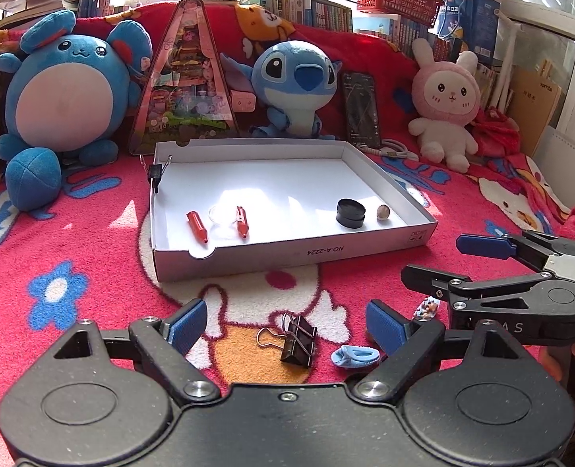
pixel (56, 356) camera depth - 0.063 m.
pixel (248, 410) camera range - 0.053 m.
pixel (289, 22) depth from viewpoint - 0.479 m.
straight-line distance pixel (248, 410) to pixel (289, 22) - 0.624 m.
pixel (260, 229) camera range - 0.300 m.
